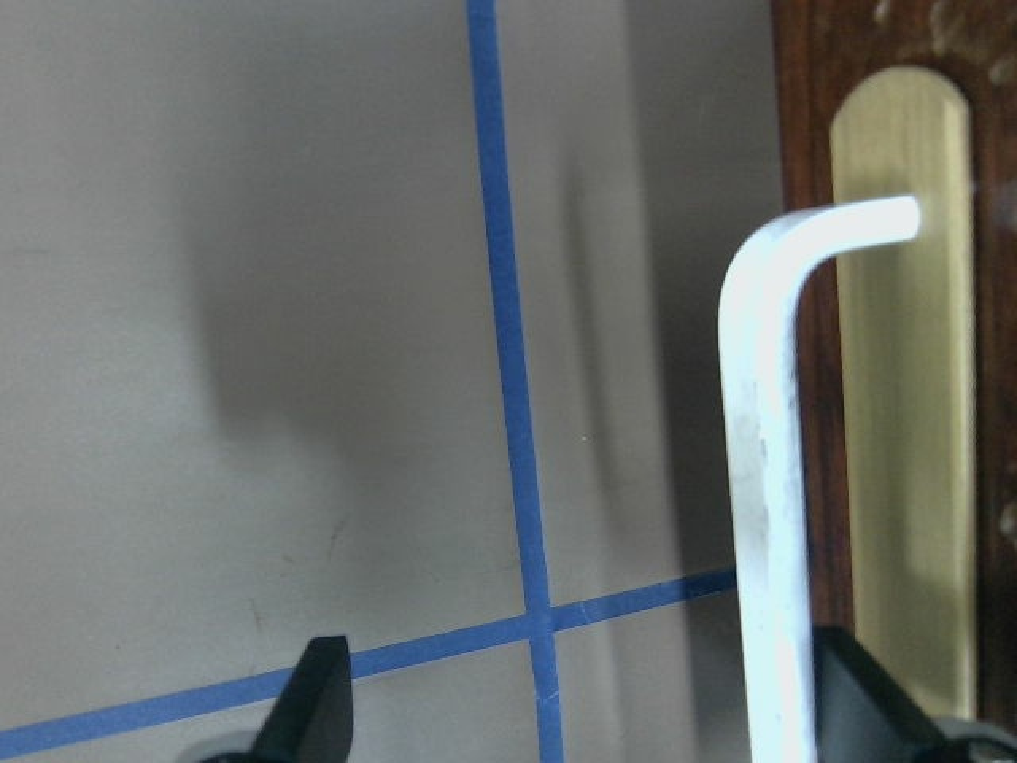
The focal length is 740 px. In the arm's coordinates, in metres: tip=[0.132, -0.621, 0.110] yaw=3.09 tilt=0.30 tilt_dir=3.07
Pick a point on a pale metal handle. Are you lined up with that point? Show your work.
Pale metal handle: pixel (761, 479)
Where the gripper would land: (457, 509)
Error right in the picture ≈ 0.029 m
Error up in the picture ≈ 0.042 m
Picture right, in the arm's axes = (cos(yaw), sin(yaw)) = (cos(3.09), sin(3.09)) = (-0.999, 0.052)
Picture up, in the arm's axes = (-sin(yaw), cos(yaw)) = (-0.052, -0.999)
Move = error right · picture right + error up · picture up = 0.029 · (-0.999, 0.052) + 0.042 · (-0.052, -0.999) = (-0.031, -0.040) m
Target = tip + move = (0.132, -0.621) + (-0.031, -0.040) = (0.101, -0.661) m
Distance to move = √((-0.031)² + (-0.040)²) = 0.051 m
Lined up (within 0.02 m)? 0.051 ≥ 0.02, so no
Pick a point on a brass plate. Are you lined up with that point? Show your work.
Brass plate: pixel (906, 399)
Where the gripper would land: (457, 509)
Error right in the picture ≈ 0.064 m
Error up in the picture ≈ 0.054 m
Picture right, in the arm's axes = (cos(yaw), sin(yaw)) = (cos(3.09), sin(3.09)) = (-0.999, 0.052)
Picture up, in the arm's axes = (-sin(yaw), cos(yaw)) = (-0.052, -0.999)
Move = error right · picture right + error up · picture up = 0.064 · (-0.999, 0.052) + 0.054 · (-0.052, -0.999) = (-0.067, -0.051) m
Target = tip + move = (0.132, -0.621) + (-0.067, -0.051) = (0.065, -0.672) m
Distance to move = √((-0.067)² + (-0.051)²) = 0.084 m
Lined up (within 0.02 m)? 0.084 ≥ 0.02, so no
